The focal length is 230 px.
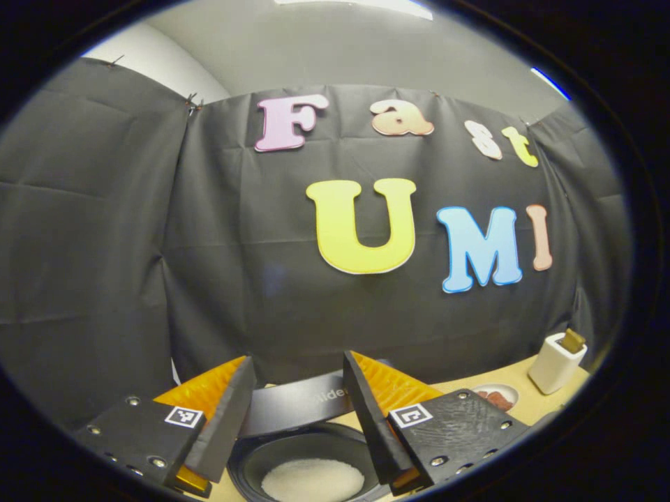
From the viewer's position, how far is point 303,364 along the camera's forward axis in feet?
2.04

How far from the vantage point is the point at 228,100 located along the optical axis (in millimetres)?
746

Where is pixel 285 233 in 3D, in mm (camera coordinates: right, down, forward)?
(-151, -63, 671)

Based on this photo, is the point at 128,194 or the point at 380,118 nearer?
the point at 128,194

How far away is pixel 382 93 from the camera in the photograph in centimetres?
73.8

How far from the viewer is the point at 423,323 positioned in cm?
62.4

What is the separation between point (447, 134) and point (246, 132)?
80.9 cm

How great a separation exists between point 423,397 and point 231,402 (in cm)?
10.7

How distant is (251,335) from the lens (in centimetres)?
63.8

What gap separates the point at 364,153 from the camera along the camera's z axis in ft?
2.28

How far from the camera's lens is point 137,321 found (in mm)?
461

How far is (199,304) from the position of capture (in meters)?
0.66

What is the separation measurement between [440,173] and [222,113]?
96.9cm

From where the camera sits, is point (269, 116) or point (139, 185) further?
point (269, 116)

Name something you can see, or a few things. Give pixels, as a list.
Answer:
- open rice cooker [308,467]

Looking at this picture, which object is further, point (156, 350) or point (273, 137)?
point (273, 137)

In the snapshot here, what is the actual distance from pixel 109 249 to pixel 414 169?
40.34 inches

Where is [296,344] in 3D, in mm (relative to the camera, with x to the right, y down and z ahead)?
(-109, 332, 628)
